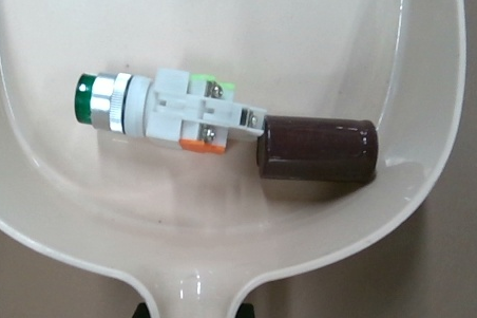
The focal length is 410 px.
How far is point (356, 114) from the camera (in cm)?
21.8
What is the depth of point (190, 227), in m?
0.209
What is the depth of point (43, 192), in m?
0.194
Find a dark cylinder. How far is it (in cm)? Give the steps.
Location: (299, 147)
Edge pixels: (258, 146), (377, 152)
Apparent span = sqrt((377 - 258)**2 + (152 - 146)**2) = 119 px
Actual span ~ 5.7 cm
Depth = focal length * actual span / apparent span = 410 * 5.7 / 119 = 19.6 cm
